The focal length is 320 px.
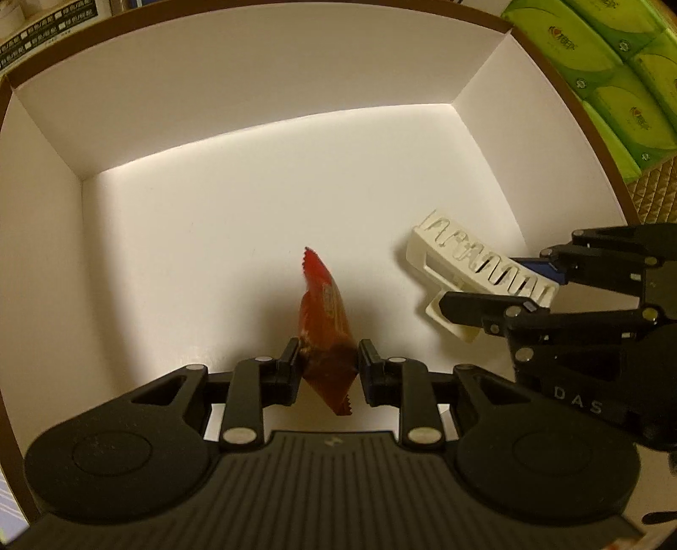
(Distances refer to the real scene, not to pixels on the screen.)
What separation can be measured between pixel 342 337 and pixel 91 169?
19.9 centimetres

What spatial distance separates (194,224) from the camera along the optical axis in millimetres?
183

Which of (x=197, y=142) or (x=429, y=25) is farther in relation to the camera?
(x=197, y=142)

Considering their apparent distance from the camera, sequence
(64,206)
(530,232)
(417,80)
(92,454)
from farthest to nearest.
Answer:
(530,232) → (417,80) → (64,206) → (92,454)

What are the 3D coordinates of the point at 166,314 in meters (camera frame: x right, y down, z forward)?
(-0.098, 0.027, 0.166)

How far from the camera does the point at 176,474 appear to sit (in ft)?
0.146

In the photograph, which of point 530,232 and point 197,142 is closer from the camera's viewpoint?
point 197,142

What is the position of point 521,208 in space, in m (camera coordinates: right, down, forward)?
(0.167, -0.053, 0.239)

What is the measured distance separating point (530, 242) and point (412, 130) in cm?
14.3

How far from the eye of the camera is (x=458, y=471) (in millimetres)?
48

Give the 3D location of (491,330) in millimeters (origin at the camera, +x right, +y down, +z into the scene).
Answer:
(75, 29, 134)

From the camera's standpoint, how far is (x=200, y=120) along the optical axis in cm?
17.7

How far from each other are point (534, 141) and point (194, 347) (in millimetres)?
286

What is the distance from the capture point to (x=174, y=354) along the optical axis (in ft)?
0.529

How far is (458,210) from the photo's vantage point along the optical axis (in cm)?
23.4

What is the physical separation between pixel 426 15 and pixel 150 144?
0.201 meters

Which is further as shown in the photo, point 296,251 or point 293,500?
point 296,251

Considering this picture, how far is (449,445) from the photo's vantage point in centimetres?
5.8

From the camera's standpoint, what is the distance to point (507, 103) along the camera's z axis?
209mm

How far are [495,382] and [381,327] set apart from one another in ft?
0.378

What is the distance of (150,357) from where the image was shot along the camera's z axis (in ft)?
0.515

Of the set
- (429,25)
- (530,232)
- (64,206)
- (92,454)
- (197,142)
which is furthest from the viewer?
(530,232)

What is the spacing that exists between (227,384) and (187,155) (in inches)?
6.56
